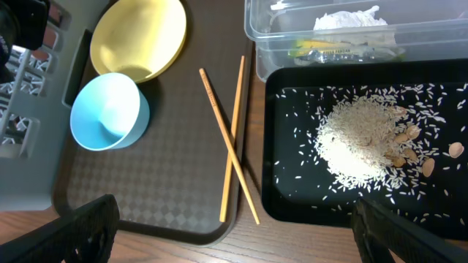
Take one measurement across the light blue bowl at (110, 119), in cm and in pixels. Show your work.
Actual size: about 11.7 cm
Edge pixels: (71, 116), (148, 106)
Apparent size = sqrt((148 - 71)^2 + (116 - 106)^2) = 78 px
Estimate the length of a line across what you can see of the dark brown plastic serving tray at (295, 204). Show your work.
Actual size: about 21.0 cm
Edge pixels: (264, 149), (447, 149)
Apparent size = 447 - 264 = 183 px
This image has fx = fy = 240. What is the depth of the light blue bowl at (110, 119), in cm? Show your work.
Depth = focal length * actual size / apparent size = 240 * 11.7 / 78 = 36.0 cm
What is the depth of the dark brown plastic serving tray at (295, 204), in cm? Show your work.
Depth = focal length * actual size / apparent size = 240 * 21.0 / 183 = 27.5 cm
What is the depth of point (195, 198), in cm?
32.6
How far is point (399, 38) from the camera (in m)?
0.238
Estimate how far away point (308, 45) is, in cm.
26.6
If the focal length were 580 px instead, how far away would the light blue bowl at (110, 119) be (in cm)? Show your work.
Depth = focal length * actual size / apparent size = 580 * 11.7 / 78 = 87.0 cm
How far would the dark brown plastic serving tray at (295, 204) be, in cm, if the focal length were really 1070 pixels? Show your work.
Depth = focal length * actual size / apparent size = 1070 * 21.0 / 183 = 122.8 cm
